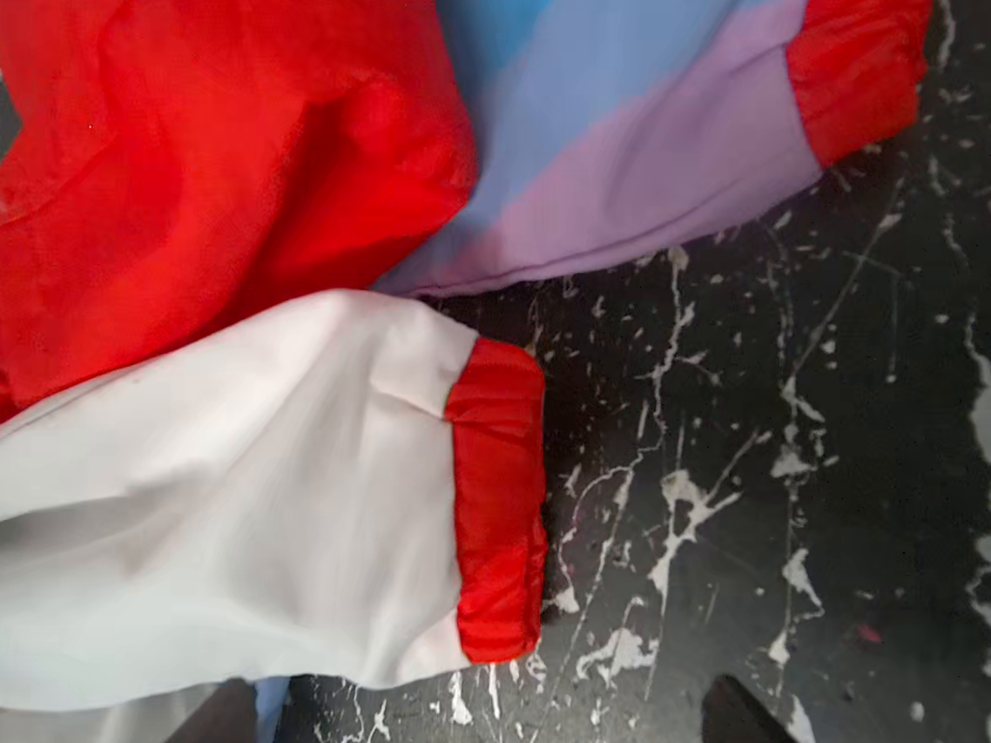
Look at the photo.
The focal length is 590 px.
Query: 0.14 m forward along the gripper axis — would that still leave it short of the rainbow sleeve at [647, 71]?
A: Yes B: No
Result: B
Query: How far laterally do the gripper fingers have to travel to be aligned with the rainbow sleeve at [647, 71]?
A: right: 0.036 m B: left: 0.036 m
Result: A
